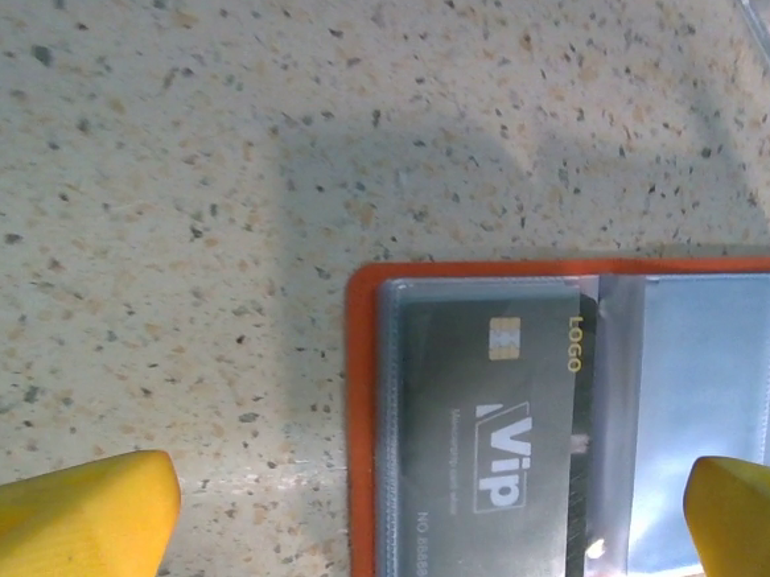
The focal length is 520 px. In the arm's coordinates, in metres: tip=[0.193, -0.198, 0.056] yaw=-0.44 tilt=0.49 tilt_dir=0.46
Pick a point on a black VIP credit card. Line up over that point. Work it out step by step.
Black VIP credit card: at (489, 440)
Spot straight below the gripper: (384, 418)
Error right in the picture ≈ 0.028 m
Error up in the picture ≈ -0.009 m
Picture right, in the arm's axes = (cos(yaw), sin(yaw)) = (cos(-0.44), sin(-0.44)) = (0.905, -0.426)
Picture up, in the arm's axes = (-sin(yaw), cos(yaw)) = (0.426, 0.905)
Move = error right × picture right + error up × picture up = 0.028 × (0.905, -0.426) + (-0.009) × (0.426, 0.905) = (0.022, -0.020) m
Target = tip + move = (0.193, -0.198) + (0.022, -0.020) = (0.215, -0.218) m
Distance to move = √(0.022² + (-0.020)²) = 0.030 m
Lined up to begin with (within 0.02 m)? 0.030 ≥ 0.02, so no
